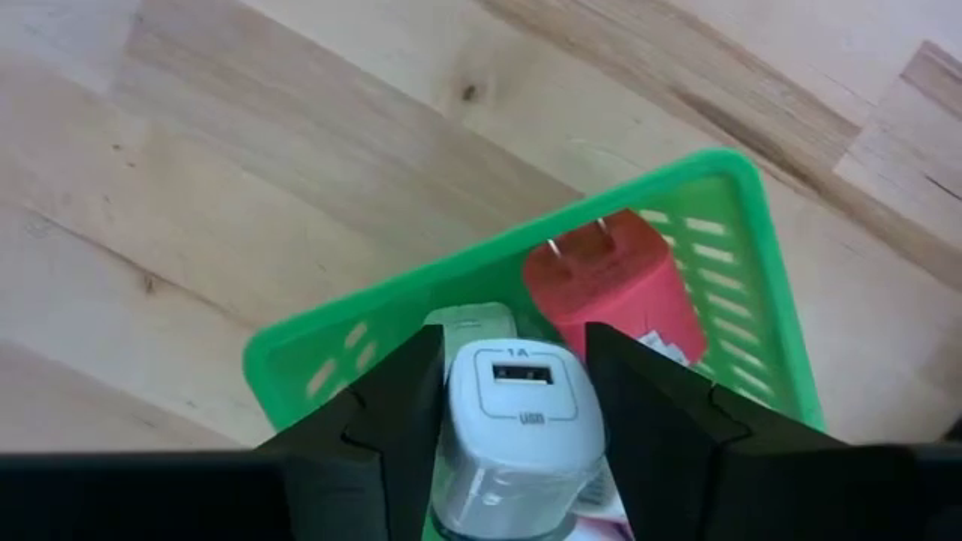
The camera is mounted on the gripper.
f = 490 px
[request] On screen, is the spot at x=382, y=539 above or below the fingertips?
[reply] In the shot, the spot at x=382, y=539 is below the fingertips.
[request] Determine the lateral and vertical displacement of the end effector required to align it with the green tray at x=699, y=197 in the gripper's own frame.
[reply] It's 3.9 centimetres right and 3.2 centimetres up in the gripper's frame.
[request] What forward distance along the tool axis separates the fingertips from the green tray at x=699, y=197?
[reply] Approx. 1.2 centimetres.
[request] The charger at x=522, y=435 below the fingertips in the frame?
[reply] Yes.
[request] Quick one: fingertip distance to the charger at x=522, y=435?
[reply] About 2.7 centimetres straight-line.
